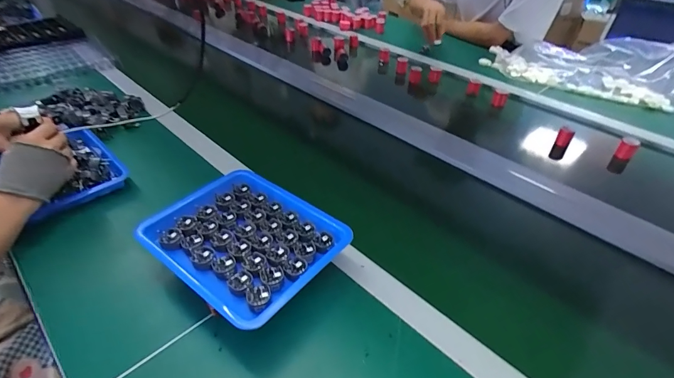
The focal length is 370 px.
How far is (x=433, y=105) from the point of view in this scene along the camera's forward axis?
1444mm

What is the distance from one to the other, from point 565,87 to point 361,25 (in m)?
0.688

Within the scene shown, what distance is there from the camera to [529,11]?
3.680 ft

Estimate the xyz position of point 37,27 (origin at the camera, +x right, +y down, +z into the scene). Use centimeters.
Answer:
(-83.4, -45.1, 107.5)

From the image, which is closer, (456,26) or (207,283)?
(207,283)

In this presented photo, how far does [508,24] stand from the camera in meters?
1.168

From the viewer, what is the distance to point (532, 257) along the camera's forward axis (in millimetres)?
611

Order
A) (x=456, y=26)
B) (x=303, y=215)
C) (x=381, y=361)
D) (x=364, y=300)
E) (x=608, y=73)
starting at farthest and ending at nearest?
(x=456, y=26), (x=608, y=73), (x=303, y=215), (x=364, y=300), (x=381, y=361)

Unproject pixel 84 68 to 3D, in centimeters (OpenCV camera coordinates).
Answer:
(-61.2, -29.2, 93.0)

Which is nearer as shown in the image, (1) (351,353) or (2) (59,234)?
(1) (351,353)

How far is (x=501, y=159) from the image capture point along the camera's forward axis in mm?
785

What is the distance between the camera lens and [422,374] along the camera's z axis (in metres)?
0.386

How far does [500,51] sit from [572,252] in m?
0.798

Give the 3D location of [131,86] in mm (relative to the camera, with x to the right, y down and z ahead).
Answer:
(-512, -256, 953)

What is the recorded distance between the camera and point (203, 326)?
0.425 meters

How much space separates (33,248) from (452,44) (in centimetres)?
116.0

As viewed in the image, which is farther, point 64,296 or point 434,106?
point 434,106

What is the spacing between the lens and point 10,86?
0.839 metres

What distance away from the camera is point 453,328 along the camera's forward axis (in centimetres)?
42.7

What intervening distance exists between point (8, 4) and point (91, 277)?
111.5 cm

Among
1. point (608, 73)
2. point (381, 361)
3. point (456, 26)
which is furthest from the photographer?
point (456, 26)

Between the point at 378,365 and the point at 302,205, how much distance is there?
8.55 inches

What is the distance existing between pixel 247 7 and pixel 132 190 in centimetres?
120.2
